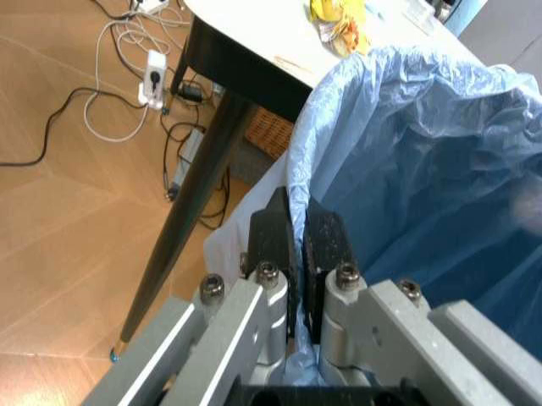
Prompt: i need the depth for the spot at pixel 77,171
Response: 90.4 centimetres

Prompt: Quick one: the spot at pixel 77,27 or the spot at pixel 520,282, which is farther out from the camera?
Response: the spot at pixel 77,27

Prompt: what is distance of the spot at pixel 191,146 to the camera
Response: 114.0 centimetres

